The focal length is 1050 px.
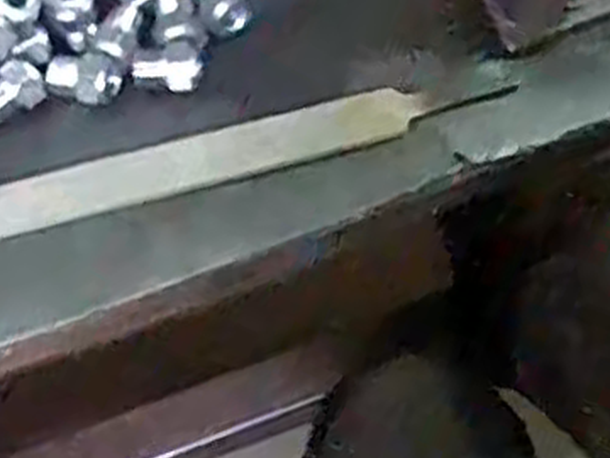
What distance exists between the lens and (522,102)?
18.33 inches

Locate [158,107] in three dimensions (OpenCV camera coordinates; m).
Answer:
(-0.067, -0.055, 0.481)

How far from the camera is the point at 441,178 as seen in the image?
454 mm

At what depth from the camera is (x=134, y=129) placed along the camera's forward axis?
481 mm

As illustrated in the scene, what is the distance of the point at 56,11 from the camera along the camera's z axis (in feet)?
1.525

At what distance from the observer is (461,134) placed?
1.503 feet

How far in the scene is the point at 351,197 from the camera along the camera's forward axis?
452mm

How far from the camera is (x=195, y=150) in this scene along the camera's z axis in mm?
453

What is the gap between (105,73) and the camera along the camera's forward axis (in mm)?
464

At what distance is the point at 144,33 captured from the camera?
47.5cm

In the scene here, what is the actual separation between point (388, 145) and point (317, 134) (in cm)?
3.1

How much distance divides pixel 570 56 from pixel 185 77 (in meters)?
0.174

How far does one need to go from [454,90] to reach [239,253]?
0.119 m

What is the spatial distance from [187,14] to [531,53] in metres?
0.157

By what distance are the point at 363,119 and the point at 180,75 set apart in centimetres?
8.3

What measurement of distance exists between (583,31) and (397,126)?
10.2 centimetres

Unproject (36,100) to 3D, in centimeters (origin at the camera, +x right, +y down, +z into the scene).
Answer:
(-11.8, -5.6, 46.5)

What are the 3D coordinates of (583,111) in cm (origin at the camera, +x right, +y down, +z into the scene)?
(12.4, -5.2, 46.9)
